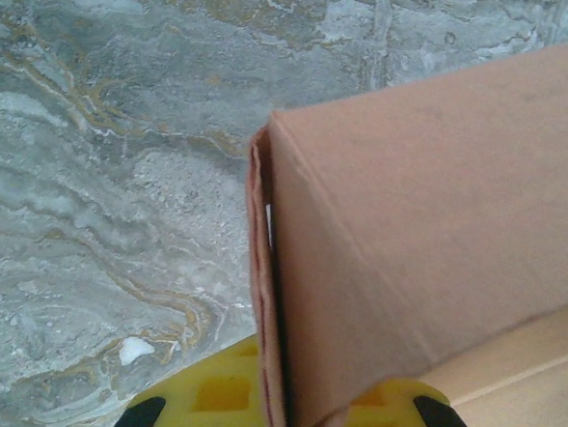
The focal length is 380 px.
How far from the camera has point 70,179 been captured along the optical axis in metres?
0.225

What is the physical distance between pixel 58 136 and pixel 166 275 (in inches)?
4.27

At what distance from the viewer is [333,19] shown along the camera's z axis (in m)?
0.296

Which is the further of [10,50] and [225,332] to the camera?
[225,332]

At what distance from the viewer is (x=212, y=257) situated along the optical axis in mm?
270

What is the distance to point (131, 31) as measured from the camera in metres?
0.233

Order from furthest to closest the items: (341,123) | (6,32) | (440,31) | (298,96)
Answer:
(440,31)
(298,96)
(6,32)
(341,123)

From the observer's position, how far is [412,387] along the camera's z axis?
65mm

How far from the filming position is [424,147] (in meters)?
0.077

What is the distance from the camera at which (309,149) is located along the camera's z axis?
0.077 m

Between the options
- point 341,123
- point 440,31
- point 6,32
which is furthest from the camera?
point 440,31

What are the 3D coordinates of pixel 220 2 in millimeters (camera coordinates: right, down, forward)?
(-43, -143, 256)

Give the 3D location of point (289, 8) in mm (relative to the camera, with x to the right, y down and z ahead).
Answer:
(4, -152, 279)

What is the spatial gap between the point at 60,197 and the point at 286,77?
0.572ft

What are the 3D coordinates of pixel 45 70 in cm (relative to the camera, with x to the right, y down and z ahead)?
(-13.7, -8.2, 21.4)

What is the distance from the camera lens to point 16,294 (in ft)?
0.715

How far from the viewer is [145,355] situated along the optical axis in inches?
10.02

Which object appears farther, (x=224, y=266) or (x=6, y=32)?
(x=224, y=266)

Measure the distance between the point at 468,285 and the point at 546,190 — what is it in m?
0.029

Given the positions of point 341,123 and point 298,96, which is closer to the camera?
point 341,123

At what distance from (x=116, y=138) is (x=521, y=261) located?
0.232 metres

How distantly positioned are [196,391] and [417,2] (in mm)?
370

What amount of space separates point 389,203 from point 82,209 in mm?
215
